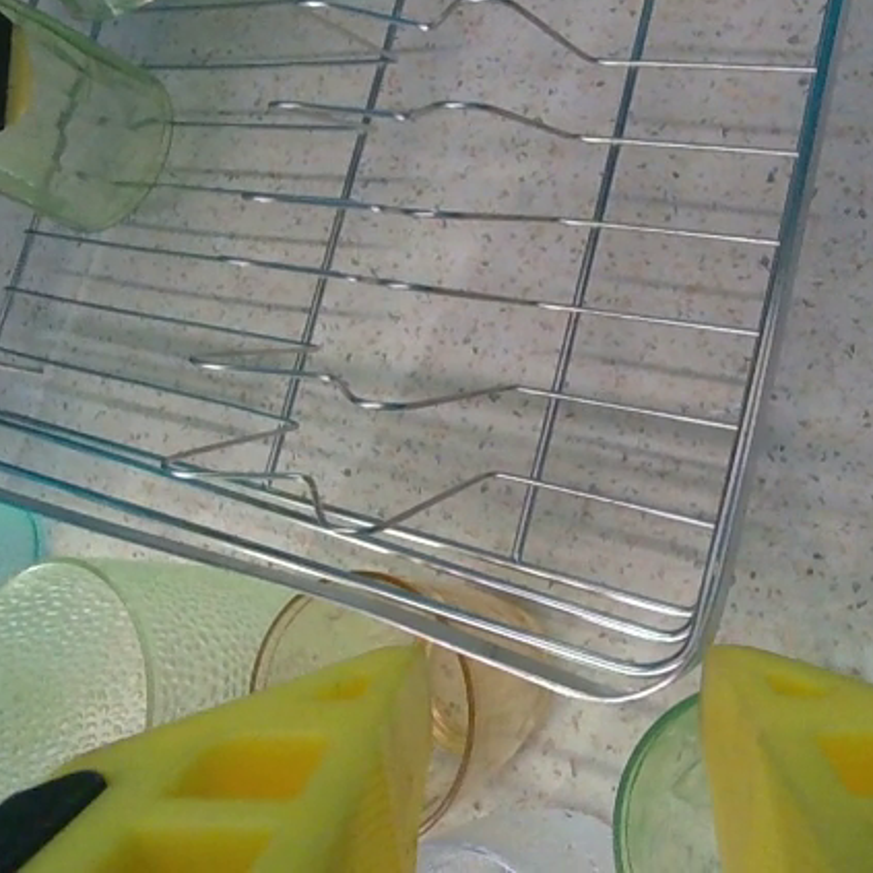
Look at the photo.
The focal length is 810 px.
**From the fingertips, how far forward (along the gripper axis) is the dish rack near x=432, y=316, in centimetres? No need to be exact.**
Something like 24 cm.

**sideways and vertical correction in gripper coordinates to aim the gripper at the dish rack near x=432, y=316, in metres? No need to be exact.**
It's 0.05 m left and 0.05 m down.

